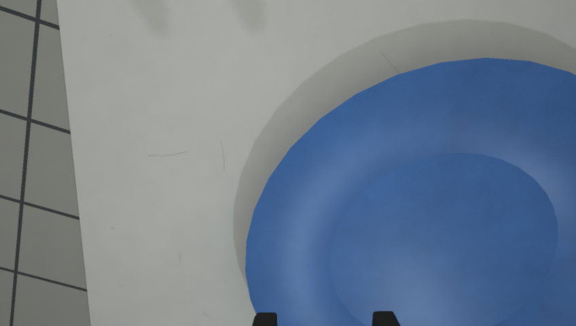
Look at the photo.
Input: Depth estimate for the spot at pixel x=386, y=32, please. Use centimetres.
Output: 17.6
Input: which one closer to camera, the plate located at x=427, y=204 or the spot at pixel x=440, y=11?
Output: spot at pixel x=440, y=11
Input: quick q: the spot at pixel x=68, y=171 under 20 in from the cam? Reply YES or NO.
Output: YES
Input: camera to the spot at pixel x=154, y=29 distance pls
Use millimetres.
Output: 176
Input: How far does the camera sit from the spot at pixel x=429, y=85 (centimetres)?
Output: 17.2
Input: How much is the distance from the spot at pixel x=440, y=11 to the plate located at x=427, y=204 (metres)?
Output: 0.100
